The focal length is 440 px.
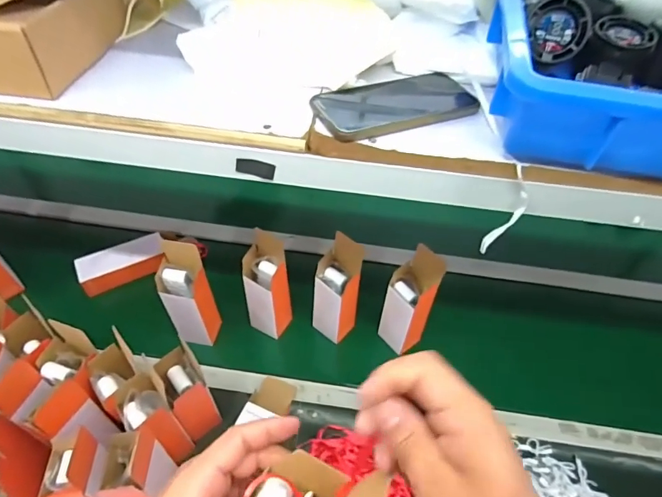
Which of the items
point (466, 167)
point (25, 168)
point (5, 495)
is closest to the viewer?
point (466, 167)

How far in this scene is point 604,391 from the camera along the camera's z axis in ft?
4.459

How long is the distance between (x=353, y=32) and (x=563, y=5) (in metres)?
0.202

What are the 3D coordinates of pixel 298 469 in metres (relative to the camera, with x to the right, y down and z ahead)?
(-0.024, 0.163, 0.328)

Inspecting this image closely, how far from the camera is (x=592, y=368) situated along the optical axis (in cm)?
138.5

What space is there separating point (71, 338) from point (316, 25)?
56.2 centimetres

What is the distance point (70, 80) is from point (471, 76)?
0.407m

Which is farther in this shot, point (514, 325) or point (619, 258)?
point (514, 325)

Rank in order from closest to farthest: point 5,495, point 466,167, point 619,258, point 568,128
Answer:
point 568,128
point 466,167
point 5,495
point 619,258

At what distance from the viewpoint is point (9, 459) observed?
0.550 metres

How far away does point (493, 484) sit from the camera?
232 millimetres

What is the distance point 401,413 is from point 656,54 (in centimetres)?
43.3

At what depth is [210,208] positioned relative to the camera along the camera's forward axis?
1.867 metres

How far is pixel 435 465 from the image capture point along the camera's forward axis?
0.797ft

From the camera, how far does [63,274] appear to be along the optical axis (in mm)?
913

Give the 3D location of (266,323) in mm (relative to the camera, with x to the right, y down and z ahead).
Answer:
(-122, 142, 848)

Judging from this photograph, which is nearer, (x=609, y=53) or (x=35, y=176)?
(x=609, y=53)

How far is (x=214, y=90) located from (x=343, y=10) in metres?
0.166

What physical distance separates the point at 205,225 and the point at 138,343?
0.979 feet

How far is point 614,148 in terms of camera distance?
347 millimetres

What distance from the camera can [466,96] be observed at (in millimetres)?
459

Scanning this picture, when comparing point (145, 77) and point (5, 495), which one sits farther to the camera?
point (5, 495)

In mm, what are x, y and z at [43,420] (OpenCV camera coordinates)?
(-361, 216, 559)
